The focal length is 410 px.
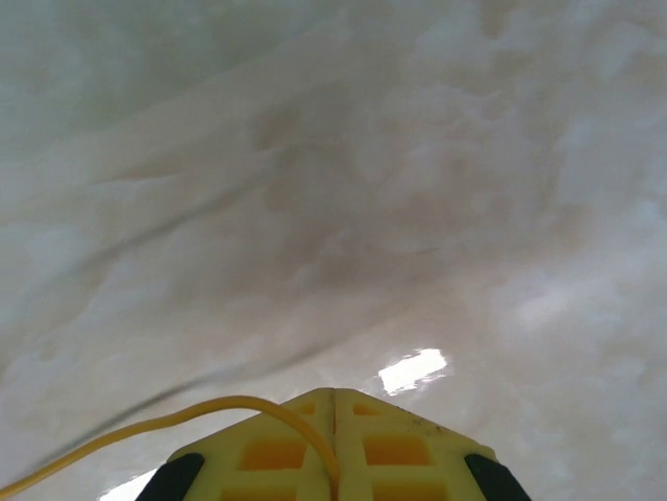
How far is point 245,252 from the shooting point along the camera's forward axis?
4.56 inches

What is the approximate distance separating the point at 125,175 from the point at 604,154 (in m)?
0.136

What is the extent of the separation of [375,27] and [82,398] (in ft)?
0.439

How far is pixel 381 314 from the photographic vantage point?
0.402ft

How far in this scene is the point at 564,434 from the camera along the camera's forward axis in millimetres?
136

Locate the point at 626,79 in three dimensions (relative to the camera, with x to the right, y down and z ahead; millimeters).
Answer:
(84, -50, 116)

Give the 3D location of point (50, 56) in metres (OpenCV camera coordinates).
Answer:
(-0.072, -0.050, 0.103)

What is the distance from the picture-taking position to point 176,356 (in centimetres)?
12.0

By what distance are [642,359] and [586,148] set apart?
7.2cm

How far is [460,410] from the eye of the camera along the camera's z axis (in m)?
0.131

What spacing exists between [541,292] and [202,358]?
104 mm

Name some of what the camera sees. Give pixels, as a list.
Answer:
- yellow cable [157, 421]

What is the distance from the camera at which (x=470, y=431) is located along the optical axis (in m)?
0.133

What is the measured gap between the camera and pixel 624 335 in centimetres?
13.1

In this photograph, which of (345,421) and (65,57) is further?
(65,57)

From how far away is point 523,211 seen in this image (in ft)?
0.395

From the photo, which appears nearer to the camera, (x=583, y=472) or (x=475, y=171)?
(x=475, y=171)

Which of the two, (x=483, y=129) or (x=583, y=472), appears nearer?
(x=483, y=129)
